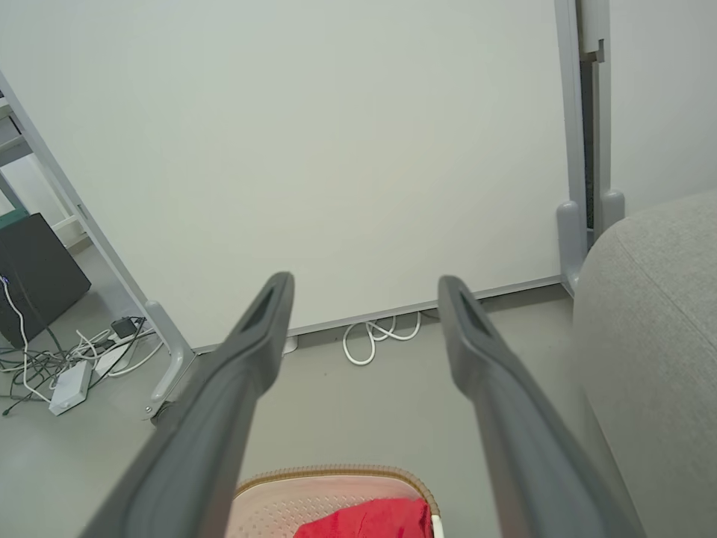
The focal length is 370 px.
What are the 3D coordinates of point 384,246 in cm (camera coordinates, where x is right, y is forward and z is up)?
(5.4, 77.3, 4.7)

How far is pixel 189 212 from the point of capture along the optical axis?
77.9 centimetres

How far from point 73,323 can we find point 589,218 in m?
2.119

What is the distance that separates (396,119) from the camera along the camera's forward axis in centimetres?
64.2

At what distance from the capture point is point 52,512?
0.760m

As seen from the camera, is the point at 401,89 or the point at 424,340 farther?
the point at 424,340

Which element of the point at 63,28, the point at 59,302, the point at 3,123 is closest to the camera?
the point at 63,28

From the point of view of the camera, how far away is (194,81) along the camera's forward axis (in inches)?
25.43

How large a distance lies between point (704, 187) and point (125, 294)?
218.8 cm

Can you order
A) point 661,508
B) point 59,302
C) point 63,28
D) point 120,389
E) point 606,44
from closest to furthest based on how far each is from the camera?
point 661,508, point 606,44, point 63,28, point 120,389, point 59,302

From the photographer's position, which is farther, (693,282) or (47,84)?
(47,84)

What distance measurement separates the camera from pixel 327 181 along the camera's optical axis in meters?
0.713

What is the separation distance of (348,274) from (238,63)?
453mm

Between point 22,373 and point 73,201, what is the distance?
3.355 ft

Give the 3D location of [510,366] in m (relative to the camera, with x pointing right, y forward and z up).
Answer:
(0.031, 0.075, -0.020)

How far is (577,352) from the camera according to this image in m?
0.480

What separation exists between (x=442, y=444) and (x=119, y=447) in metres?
0.768

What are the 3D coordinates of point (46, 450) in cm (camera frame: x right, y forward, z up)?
(-82.0, 94.5, -47.6)

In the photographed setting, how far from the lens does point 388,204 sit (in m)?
0.724

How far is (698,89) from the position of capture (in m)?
0.559

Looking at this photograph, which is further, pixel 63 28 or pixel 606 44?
pixel 63 28

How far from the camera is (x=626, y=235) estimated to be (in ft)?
1.275

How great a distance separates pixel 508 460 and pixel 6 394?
1808 mm
